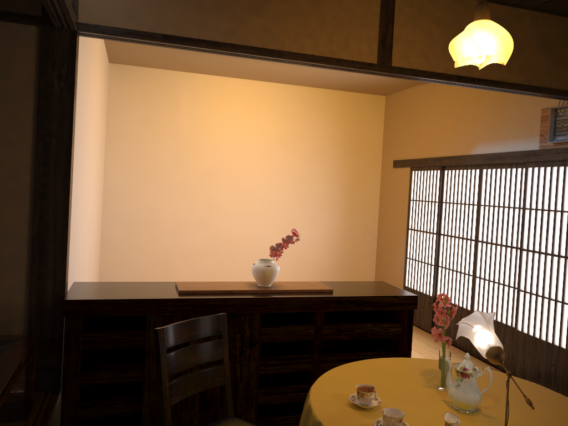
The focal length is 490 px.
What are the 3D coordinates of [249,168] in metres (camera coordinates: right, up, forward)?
(-0.46, 0.40, 6.65)

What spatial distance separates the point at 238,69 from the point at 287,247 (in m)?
3.40

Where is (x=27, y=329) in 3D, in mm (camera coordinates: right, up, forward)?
(-1414, -719, 2711)

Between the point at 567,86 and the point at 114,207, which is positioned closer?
the point at 567,86

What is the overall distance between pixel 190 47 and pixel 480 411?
8.02 ft

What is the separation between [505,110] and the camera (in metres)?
4.83

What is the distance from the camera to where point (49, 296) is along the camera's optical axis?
272cm

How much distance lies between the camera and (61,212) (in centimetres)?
272

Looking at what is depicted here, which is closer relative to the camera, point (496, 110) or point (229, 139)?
point (496, 110)

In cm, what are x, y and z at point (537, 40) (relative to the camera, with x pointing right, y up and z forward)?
(186, 116, 362)

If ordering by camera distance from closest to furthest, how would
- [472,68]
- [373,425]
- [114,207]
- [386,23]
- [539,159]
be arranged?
[373,425] < [386,23] < [472,68] < [539,159] < [114,207]

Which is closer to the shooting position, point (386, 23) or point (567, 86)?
point (386, 23)

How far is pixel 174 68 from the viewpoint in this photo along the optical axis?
244 inches

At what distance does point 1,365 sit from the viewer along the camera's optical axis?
7.20 ft

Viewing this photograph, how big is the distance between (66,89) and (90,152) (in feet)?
5.10

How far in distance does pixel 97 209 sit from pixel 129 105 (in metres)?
1.54

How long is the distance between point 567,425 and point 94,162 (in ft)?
13.5

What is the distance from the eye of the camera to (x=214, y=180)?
6.51 metres

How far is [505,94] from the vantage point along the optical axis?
4.84m

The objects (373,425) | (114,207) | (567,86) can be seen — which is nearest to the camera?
(373,425)

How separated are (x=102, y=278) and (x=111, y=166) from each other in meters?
1.40

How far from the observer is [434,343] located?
18.0 ft

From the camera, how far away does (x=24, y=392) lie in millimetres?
2697
